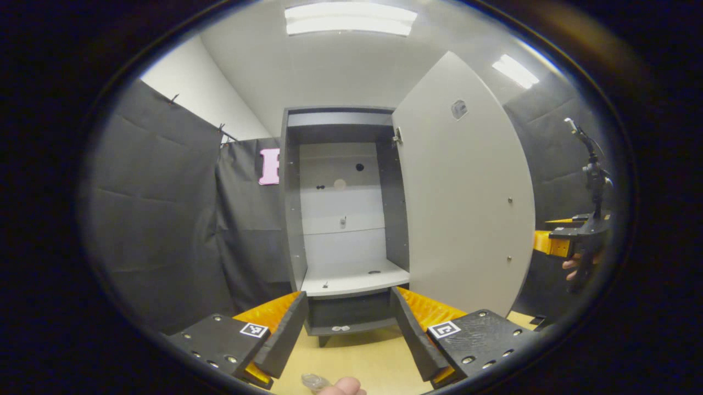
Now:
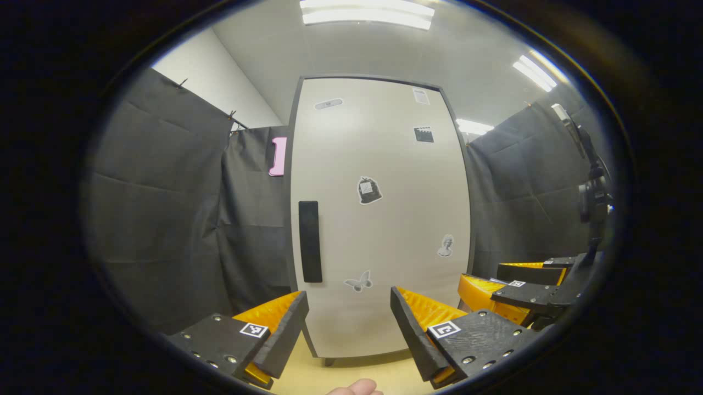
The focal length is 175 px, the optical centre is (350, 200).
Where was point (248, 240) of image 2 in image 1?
[245, 243]
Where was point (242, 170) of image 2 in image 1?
[235, 180]
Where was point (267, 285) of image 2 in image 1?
[266, 283]
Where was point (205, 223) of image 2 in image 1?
[205, 229]
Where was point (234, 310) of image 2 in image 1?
[236, 308]
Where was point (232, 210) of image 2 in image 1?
[229, 217]
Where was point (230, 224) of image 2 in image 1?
[227, 229]
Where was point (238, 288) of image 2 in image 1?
[238, 287]
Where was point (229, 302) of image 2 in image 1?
[231, 300]
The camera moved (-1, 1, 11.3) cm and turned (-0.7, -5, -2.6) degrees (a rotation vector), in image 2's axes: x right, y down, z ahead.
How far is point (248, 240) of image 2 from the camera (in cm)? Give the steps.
In image 1: (245, 243)
Lens distortion: too large to triangulate
Estimated depth ≈ 67.3 cm
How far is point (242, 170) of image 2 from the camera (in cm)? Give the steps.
In image 1: (235, 180)
Lens distortion: too large to triangulate
Estimated depth ≈ 76.6 cm
